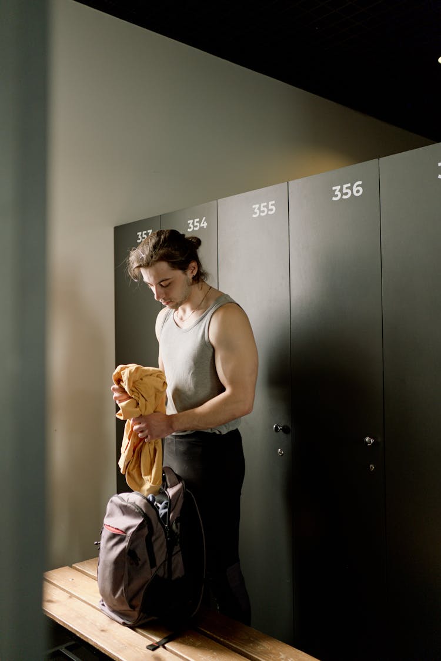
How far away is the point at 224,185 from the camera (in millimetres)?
3584

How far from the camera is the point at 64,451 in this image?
287cm

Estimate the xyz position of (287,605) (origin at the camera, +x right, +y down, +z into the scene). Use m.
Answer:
(0.26, 1.08, 2.23)

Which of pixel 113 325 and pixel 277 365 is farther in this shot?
pixel 113 325

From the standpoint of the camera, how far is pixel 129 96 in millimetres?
3100

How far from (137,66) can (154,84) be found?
0.14m

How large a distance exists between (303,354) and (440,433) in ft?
1.89

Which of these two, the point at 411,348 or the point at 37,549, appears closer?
the point at 37,549

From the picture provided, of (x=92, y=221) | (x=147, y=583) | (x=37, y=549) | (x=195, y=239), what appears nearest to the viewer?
(x=37, y=549)

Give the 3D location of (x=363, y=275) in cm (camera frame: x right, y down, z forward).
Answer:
(49, -19, 195)

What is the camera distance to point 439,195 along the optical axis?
174 cm

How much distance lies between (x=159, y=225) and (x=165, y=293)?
0.84 m

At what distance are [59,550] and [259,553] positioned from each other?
107 cm

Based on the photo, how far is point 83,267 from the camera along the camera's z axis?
2.94m

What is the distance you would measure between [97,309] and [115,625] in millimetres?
1624

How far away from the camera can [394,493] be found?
189 cm

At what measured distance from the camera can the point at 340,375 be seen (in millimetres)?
2027

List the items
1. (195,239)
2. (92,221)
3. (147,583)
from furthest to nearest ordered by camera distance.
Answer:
1. (92,221)
2. (195,239)
3. (147,583)

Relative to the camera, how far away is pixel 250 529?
237 centimetres

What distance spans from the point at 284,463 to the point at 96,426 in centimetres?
117

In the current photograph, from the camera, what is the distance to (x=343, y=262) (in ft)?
6.61

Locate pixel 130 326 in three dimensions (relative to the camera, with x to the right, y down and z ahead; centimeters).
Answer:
(-46, -2, 292)

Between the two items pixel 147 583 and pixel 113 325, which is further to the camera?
pixel 113 325
